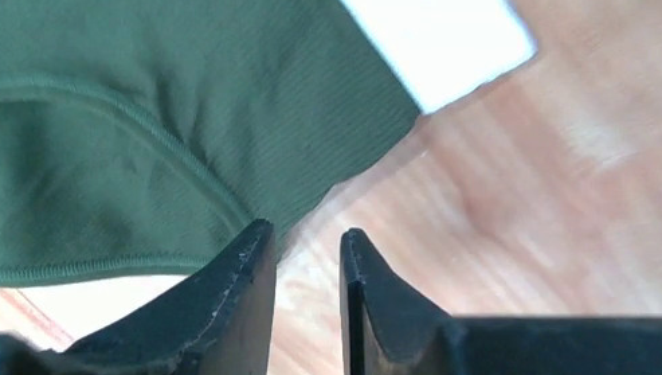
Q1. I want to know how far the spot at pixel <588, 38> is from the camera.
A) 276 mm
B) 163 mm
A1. B

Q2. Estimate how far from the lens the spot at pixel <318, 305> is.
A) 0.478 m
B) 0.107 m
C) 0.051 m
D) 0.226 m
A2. D

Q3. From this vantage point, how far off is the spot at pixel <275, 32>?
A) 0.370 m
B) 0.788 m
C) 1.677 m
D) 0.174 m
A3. D

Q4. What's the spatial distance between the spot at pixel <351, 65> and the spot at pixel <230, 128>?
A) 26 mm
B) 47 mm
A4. B

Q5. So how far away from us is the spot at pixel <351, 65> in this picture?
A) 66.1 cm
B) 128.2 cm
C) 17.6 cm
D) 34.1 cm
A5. C

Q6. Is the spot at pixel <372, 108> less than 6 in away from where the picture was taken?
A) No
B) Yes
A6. A

